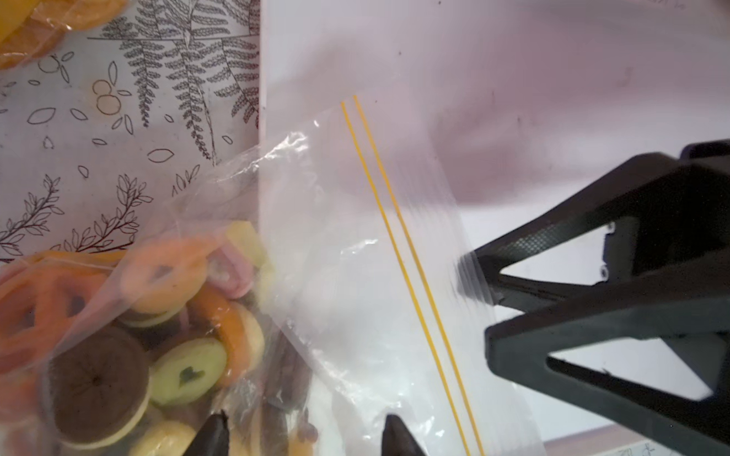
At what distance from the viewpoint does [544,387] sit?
0.139 metres

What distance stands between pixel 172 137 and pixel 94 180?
1.38 inches

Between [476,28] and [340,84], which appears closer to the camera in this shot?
[340,84]

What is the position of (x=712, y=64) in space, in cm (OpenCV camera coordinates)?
(24.0, -10.9, 30.1)

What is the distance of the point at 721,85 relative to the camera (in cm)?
30.8

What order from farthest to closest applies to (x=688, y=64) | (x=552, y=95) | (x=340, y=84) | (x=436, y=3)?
(x=688, y=64) → (x=552, y=95) → (x=436, y=3) → (x=340, y=84)

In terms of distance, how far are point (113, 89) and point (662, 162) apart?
8.28 inches

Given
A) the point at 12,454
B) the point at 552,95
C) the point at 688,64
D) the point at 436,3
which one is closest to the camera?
the point at 12,454

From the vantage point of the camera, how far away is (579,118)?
248 mm

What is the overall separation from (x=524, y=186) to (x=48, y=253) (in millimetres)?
240

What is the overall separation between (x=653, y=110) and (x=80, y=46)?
0.336m

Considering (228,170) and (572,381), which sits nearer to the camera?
(572,381)

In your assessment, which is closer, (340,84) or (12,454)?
(12,454)

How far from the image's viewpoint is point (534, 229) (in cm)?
16.2

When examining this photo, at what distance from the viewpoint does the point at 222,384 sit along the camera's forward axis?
137 mm

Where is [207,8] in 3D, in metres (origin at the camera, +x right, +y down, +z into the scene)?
(-0.068, -0.088, 0.148)

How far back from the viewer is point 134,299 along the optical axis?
0.112m

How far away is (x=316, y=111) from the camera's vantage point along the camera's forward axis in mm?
171

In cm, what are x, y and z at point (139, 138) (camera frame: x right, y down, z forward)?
(-9.5, -3.5, 14.1)

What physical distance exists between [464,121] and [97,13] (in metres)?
0.175

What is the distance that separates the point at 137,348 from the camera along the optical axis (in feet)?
0.362

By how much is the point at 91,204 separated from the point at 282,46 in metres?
0.104

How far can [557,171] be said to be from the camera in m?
0.245
